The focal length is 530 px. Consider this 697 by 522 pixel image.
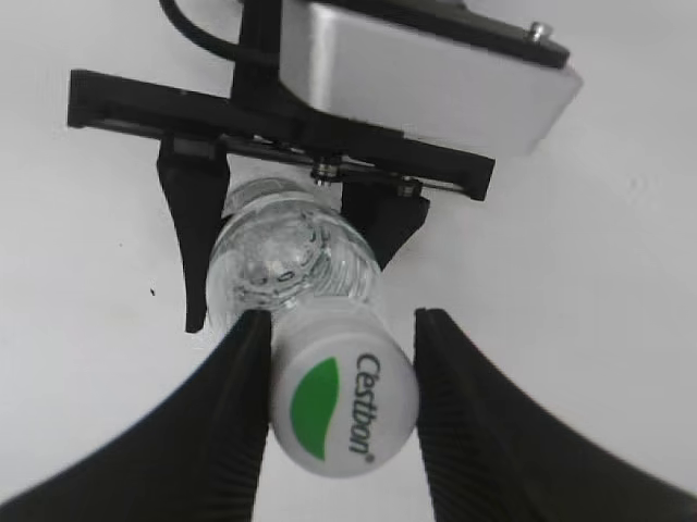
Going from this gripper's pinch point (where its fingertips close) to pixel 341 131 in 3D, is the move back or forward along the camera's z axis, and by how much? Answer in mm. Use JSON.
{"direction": "forward", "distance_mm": 36}

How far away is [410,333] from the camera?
11.57 inches

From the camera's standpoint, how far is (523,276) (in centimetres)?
30.0

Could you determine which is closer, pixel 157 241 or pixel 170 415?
pixel 170 415

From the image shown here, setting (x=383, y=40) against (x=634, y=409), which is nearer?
(x=383, y=40)

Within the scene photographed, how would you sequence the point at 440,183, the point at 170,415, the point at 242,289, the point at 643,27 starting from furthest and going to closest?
the point at 643,27 > the point at 440,183 > the point at 242,289 > the point at 170,415

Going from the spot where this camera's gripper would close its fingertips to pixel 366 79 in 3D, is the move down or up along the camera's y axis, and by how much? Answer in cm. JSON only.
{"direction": "up", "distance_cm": 5.8}

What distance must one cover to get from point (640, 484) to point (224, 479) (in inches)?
2.16

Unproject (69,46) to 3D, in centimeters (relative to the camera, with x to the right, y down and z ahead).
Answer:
(-12.5, -8.6, 23.9)

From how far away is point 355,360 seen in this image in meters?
0.102

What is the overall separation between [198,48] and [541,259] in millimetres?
209

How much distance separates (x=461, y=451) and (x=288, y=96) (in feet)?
0.359

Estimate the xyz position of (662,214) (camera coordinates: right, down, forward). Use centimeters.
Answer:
(17.8, -1.5, 30.7)

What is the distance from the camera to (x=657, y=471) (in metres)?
0.342

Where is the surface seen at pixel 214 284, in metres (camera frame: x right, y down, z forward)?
(-0.043, 0.014, 0.168)

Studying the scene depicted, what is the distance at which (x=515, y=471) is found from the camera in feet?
0.211

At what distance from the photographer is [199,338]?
27.3 centimetres

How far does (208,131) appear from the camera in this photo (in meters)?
0.168

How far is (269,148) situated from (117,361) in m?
0.156

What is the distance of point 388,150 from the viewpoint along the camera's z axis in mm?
178

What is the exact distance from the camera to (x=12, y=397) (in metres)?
0.261

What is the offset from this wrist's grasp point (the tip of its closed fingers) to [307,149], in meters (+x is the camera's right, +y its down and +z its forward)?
(-0.012, -0.053, 0.041)

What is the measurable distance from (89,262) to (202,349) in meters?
0.069

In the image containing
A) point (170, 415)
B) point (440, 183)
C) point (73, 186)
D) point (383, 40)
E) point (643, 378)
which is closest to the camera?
point (170, 415)

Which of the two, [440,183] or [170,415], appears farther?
[440,183]

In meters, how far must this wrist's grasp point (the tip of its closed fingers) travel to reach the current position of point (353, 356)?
0.019

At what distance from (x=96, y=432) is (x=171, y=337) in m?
0.061
